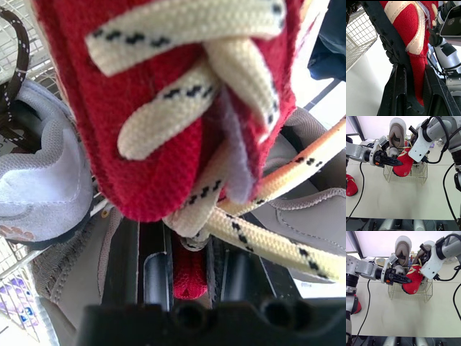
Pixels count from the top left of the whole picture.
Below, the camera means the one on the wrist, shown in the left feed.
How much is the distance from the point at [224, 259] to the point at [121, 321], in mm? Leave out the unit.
29
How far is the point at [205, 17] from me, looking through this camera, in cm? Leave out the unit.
4.7
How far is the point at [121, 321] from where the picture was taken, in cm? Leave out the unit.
5.4
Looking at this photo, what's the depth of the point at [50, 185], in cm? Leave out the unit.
10.7
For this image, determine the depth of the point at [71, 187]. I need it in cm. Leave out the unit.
11.5
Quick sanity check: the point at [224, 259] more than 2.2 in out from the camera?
Yes
